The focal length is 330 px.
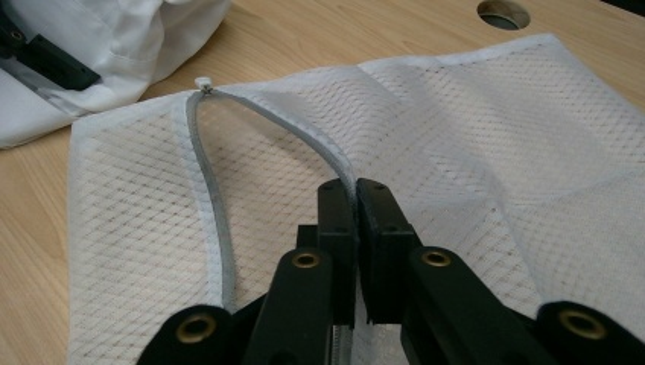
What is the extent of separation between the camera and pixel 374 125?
0.740 ft

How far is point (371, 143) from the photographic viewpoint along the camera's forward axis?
0.719 ft

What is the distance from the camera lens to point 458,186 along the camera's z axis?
0.21 meters

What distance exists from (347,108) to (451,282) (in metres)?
0.19

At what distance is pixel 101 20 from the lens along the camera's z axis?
0.22 meters

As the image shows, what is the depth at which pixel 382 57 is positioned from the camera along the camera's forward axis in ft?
0.93

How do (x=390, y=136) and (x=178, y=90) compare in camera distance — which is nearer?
(x=390, y=136)

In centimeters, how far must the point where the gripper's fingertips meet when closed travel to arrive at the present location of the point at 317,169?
10.3

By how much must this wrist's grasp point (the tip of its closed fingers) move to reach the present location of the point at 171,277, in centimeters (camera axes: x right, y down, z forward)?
(-9.0, 4.5, 6.4)

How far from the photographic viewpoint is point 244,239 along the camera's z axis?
195mm

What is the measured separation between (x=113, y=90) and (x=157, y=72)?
0.04 m

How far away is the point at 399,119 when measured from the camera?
233mm

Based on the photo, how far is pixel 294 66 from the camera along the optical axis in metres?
0.28

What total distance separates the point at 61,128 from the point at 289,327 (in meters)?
0.27

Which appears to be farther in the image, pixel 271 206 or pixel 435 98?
pixel 435 98

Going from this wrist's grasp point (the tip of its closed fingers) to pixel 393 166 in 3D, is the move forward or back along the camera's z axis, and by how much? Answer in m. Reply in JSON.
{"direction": "forward", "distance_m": 0.103}

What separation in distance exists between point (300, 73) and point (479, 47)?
163mm

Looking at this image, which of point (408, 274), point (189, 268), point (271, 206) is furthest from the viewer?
point (271, 206)

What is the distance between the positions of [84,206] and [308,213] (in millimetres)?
127

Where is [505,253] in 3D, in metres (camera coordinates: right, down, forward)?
(0.105, 0.041, 0.188)

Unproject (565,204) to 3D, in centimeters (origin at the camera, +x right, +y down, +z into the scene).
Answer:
(15.6, 1.4, 21.1)

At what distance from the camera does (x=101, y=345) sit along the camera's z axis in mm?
162

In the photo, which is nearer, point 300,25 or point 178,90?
point 178,90

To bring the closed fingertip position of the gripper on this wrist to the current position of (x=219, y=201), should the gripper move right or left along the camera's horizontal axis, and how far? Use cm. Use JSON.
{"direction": "left", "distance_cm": 7.1}

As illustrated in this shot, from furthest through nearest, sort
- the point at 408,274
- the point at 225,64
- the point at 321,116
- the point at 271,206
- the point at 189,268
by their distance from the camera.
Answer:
the point at 225,64
the point at 321,116
the point at 271,206
the point at 189,268
the point at 408,274

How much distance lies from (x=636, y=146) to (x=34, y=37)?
0.43 metres

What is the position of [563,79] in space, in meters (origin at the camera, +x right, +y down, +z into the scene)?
(0.194, -0.082, 0.263)
